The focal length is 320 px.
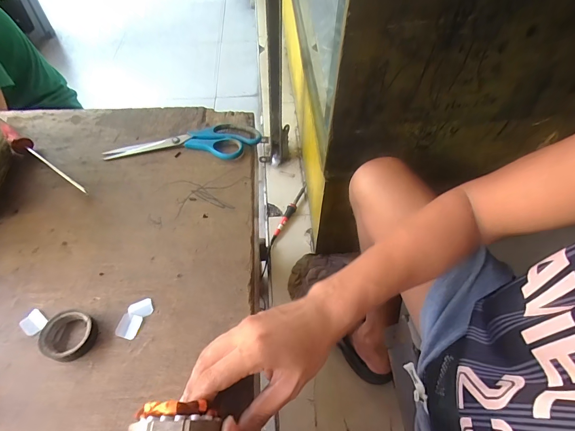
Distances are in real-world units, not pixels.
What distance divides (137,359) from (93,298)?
0.297 ft

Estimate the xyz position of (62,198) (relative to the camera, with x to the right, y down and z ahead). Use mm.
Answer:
(-303, -23, 434)

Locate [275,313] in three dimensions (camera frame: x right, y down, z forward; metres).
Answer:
(-0.011, 0.090, 0.295)

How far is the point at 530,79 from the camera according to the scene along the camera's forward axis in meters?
0.52

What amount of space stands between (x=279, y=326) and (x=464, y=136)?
0.53 meters

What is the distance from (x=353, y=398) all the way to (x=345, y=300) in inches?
21.40

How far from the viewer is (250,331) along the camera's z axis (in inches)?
10.71

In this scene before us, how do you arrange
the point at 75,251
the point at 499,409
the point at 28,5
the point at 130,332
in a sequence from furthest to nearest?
1. the point at 28,5
2. the point at 75,251
3. the point at 130,332
4. the point at 499,409

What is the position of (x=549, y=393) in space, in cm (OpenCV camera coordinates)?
(21.3, 14.5, 26.2)

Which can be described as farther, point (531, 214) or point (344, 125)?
point (344, 125)

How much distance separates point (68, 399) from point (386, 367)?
602 millimetres

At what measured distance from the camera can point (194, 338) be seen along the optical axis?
0.33m

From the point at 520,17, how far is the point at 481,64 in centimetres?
6.9

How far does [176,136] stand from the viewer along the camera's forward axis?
50.6 centimetres

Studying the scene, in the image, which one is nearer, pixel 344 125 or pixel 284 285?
pixel 344 125

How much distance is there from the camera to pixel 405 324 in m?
0.57

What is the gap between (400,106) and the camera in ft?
1.78

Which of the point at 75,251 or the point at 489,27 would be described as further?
the point at 489,27

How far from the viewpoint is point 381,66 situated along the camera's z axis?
0.48m

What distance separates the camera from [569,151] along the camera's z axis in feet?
0.92

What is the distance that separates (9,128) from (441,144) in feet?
2.40

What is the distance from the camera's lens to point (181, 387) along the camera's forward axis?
306 mm

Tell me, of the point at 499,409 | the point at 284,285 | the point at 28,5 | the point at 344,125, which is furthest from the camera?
the point at 28,5
